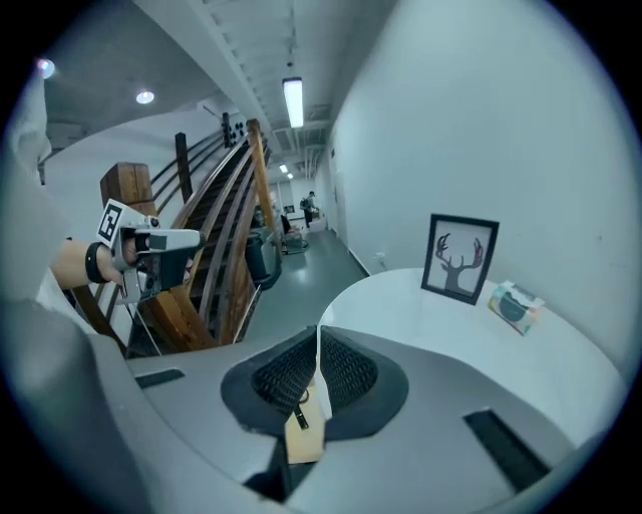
| more distant of the point at (257,192) / the point at (358,321) | the point at (257,192) |
| depth to the point at (187,233) | 0.2 meters |
| closest between the point at (277,254) and the point at (396,135) | the point at (396,135) |
| larger camera distance the point at (244,299) or the point at (237,122) | the point at (237,122) |
| dist the point at (358,321) to the point at (277,254) | 2.1 meters |
